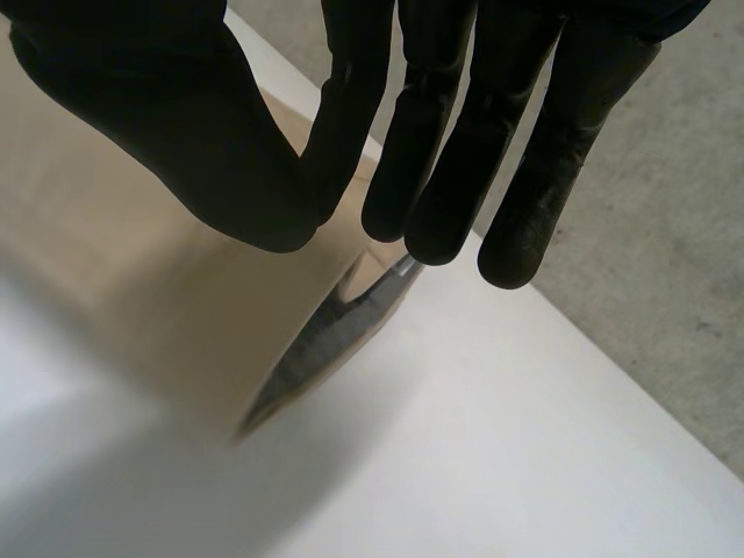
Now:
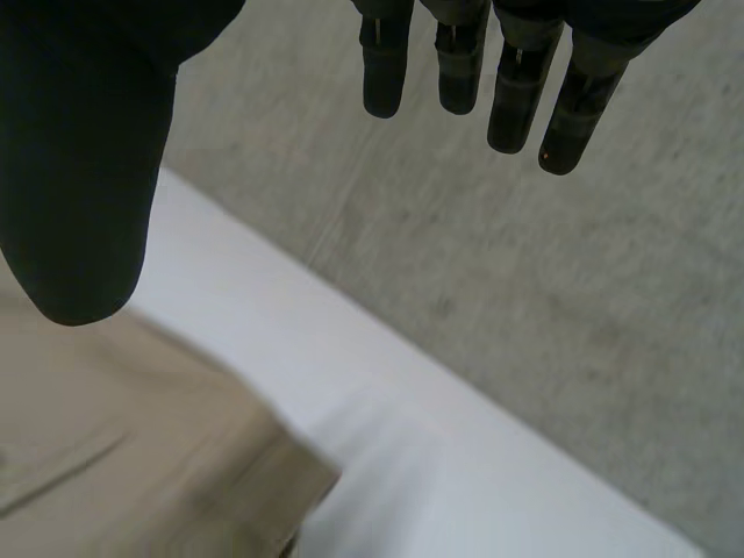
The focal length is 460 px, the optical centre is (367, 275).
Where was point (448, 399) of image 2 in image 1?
[549, 323]
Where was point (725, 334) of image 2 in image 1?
out of view
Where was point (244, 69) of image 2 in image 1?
out of view
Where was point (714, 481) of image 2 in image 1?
out of view
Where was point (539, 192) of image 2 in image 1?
[694, 126]
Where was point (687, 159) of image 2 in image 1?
out of view
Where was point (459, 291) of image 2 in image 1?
[576, 220]
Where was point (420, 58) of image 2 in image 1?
out of view
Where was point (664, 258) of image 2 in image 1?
out of view
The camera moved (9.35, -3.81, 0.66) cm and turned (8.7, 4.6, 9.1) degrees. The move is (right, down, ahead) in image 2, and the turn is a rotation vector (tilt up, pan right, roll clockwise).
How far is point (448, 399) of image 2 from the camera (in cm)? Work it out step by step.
In image 1: (549, 323)
Lens distortion: small
With the camera's turn undone = (549, 323) rotated by (-8.7, -4.6, -9.1) degrees = (522, 366)
Disparity in x = 522 − 448 = 74 px
Pixels from centre = 522 − 367 = 155 px
Depth = (focal length × move right − pixels from centre × move ahead) / disparity = (460 × 9.35 − 155 × 0.66) / 74 = (4301 − 102.3) / 74 = 4198.7 / 74 = 56.7 cm
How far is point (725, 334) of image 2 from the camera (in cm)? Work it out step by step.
In image 1: out of view, so can't triangulate
Depth by eye ≈ 50.5 cm
